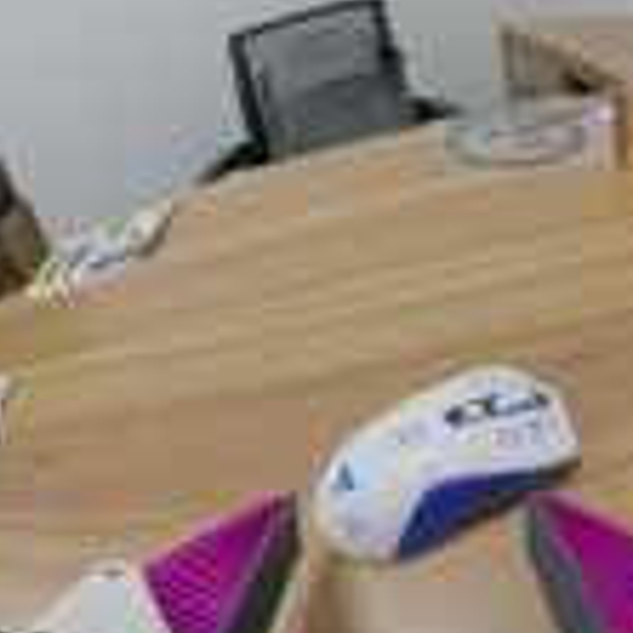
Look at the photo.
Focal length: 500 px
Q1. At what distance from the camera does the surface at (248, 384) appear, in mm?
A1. 292 mm.

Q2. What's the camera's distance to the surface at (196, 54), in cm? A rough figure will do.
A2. 155 cm.

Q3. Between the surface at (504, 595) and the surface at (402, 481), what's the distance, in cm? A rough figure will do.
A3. 6 cm.

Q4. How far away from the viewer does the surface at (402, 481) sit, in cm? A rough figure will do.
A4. 17 cm.

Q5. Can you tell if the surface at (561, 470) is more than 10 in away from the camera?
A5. No.

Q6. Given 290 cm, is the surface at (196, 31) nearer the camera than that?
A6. Yes.

